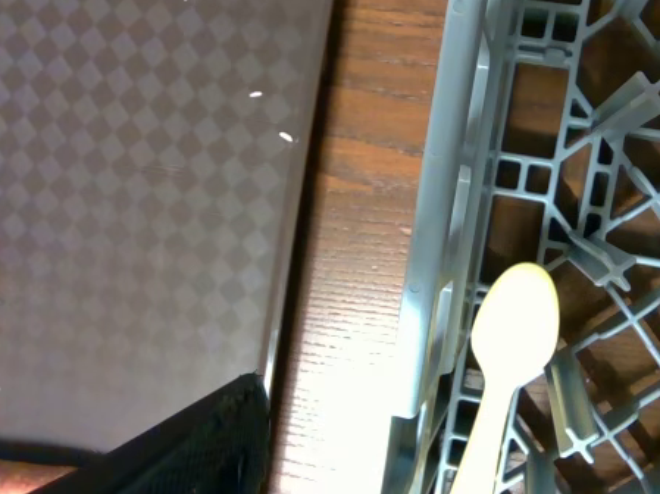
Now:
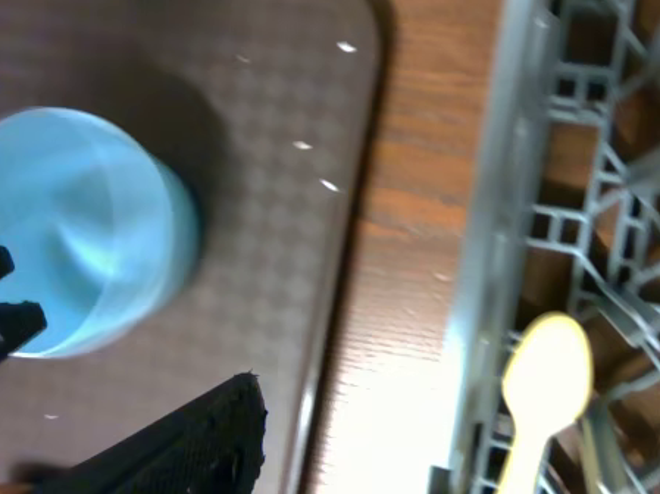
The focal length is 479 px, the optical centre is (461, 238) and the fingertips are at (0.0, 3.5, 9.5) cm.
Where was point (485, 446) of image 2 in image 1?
[454, 400]
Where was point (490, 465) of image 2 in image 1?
[458, 419]
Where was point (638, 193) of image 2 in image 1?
[607, 138]
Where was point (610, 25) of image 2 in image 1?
out of view
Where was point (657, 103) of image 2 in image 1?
[627, 43]
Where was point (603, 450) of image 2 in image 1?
[571, 400]
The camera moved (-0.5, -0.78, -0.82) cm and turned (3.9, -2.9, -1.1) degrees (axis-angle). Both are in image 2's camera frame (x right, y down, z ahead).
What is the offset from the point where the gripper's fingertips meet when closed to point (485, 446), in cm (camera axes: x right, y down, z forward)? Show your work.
Same point in image 1: (454, 400)
Lens distortion: small
With the camera's turn undone = (454, 400) rotated by (-3.9, 2.9, 1.1) degrees = (475, 437)
Disparity in x = 475 - 485 = -10 px
Pixels from centre = 475 - 461 = 14 px
Depth = (focal length · move right - pixels from centre · move ahead) / disparity = (479 · (-0.5) - 14 · (-0.82)) / (-10) = (-239.5 - (-11.48)) / (-10) = -228.02 / (-10) = 22.8 cm
Right of the camera = (x - centre x) · depth / focal length = (485 - 461) · 22.8 / 479 = 1.1 cm
Down from the camera = (y - centre y) · depth / focal length = (446 - 238) · 22.8 / 479 = 9.9 cm
From the fingertips = (right, down, depth) - fingertips = (1.1, 9.9, 22.8) - (0.0, 3.5, 9.5) = (1.1, 6.4, 13.3) cm
Between the fingers? no
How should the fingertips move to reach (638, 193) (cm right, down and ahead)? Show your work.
Same point in image 1: (607, 138)
Lens distortion: small
With the camera's turn undone = (607, 138) rotated by (-3.9, 2.9, 1.1) degrees = (634, 173)
Disparity in y = 173 - 193 = -20 px
Pixels from centre = 173 - 238 = -65 px
Depth = (focal length · move down - pixels from centre · move ahead) / disparity = (479 · (-0.78) - (-65) · (-0.82)) / (-20) = (-373.62 - 53.3) / (-20) = -426.92 / (-20) = 21.3 cm
Right of the camera = (x - centre x) · depth / focal length = (638 - 461) · 21.3 / 479 = 7.9 cm
Down from the camera = (y - centre y) · depth / focal length = (193 - 238) · 21.3 / 479 = -2.0 cm
From the fingertips = (right, down, depth) - fingertips = (7.9, -2.0, 21.3) - (0.0, 3.5, 9.5) = (7.9, -5.5, 11.8) cm
Between the fingers? no
